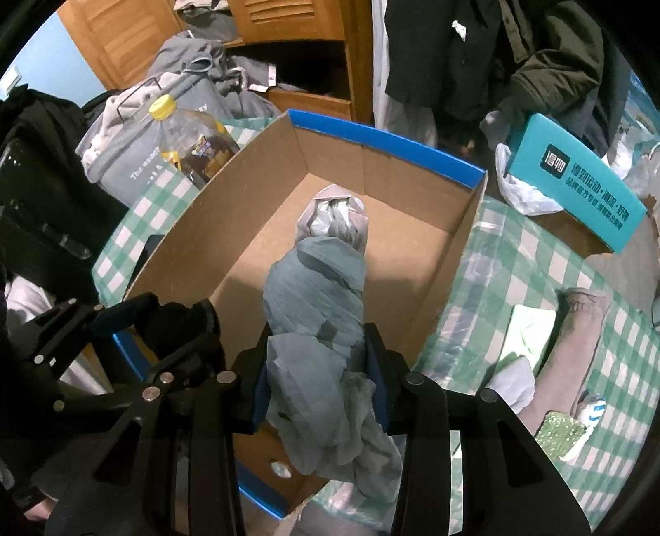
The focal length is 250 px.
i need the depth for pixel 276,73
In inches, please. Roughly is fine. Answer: about 28 inches
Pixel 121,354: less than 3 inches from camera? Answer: no
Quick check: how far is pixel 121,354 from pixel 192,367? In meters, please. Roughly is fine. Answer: about 0.12 meters
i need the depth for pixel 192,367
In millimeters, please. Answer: about 114 millimeters
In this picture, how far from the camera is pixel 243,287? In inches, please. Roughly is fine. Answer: about 12 inches
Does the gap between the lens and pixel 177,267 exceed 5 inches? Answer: yes
